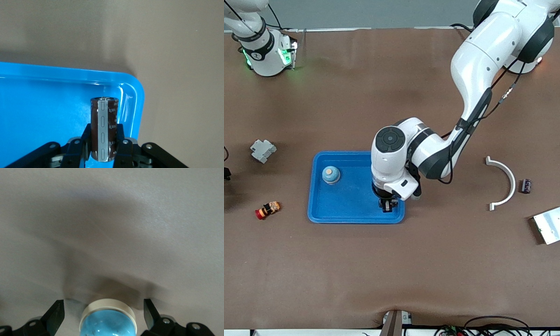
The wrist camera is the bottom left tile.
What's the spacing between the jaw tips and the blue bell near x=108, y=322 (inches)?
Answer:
roughly 1.5 inches
